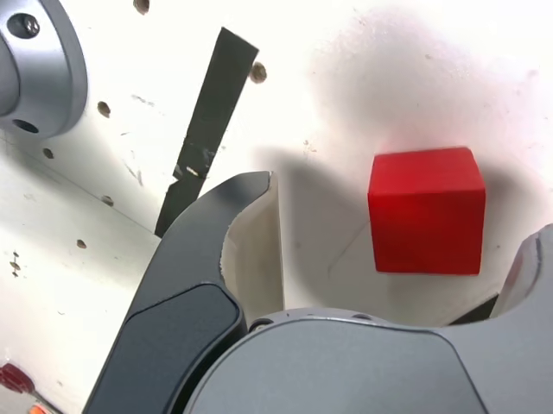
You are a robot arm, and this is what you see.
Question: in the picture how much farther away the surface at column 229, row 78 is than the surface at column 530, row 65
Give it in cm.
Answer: 3.9 cm more distance.

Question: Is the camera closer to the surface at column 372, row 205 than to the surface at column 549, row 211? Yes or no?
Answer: yes

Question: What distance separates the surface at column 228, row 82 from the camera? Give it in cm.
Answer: Somewhere near 16.7 cm.

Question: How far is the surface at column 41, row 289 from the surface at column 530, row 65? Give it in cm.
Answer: Straight line: 42.5 cm.

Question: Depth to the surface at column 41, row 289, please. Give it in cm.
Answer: The camera is 34.5 cm from the surface at column 41, row 289.

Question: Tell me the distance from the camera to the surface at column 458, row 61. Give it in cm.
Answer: About 13.3 cm from the camera.

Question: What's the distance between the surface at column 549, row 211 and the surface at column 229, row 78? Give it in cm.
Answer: It's about 16.2 cm.

